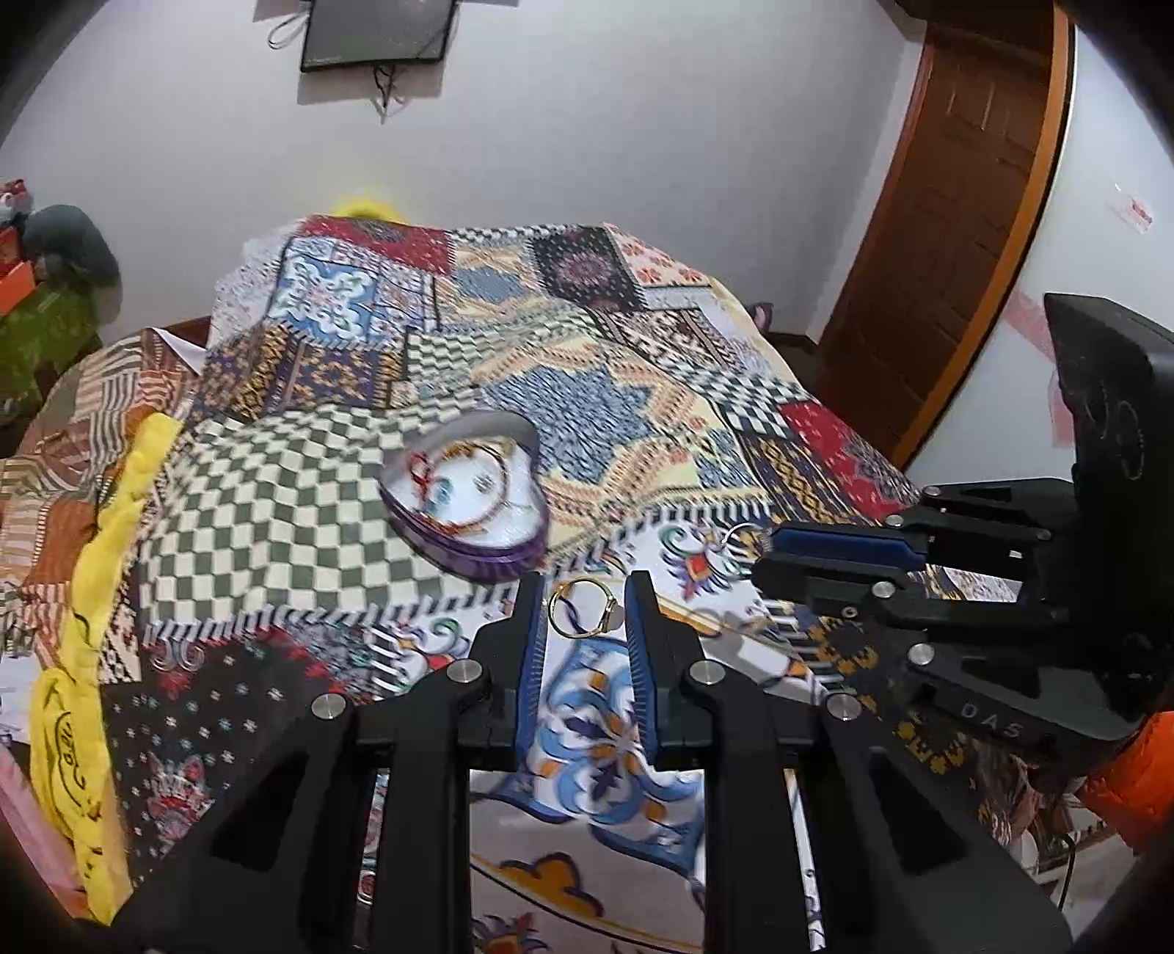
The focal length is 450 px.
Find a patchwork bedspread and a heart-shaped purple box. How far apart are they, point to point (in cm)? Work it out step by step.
Patchwork bedspread: at (588, 412), depth ≈ 33.3 cm
Heart-shaped purple box: at (469, 500), depth ≈ 24.6 cm
Offset across the image ≈ 9.0 cm
Depth offset = 33.3 - 24.6 = 8.7 cm
Straight-line distance = √(offset across the image² + depth offset²) = √(9.0² + 8.7²) = 12.5 cm
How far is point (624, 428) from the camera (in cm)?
32.2
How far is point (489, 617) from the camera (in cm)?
22.4
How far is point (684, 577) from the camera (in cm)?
21.5
